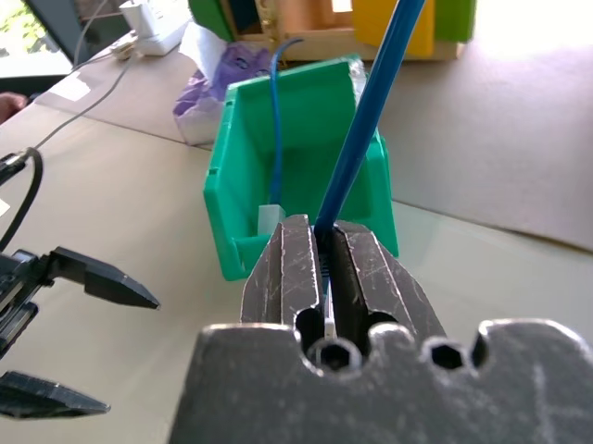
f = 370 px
what is distance of the spot at (104, 58) to the camera
Report lengths in centimetres.
78.2

The spot at (287, 23) or the spot at (325, 251), which one's closer?
spot at (325, 251)

For this image, determine the depth of the spot at (39, 122). Report lengths in centimetres.
65.6

Using depth, how far is the spot at (298, 300) from the spot at (39, 122), in centimetres?
77.4

From where this photo was taken, how far away is the spot at (284, 201), in centimetres?
33.0

